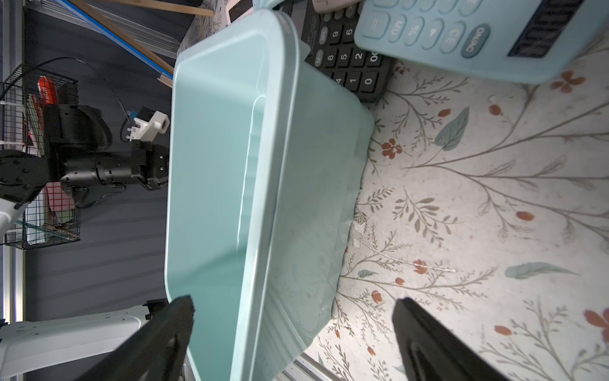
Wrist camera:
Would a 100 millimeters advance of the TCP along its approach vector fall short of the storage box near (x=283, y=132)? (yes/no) No
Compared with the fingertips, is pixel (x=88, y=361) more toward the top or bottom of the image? Bottom
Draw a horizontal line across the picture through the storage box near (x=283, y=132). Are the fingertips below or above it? Below
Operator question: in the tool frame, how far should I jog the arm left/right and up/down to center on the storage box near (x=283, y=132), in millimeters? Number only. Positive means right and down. [-8, -61]
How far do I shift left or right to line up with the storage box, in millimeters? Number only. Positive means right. -8
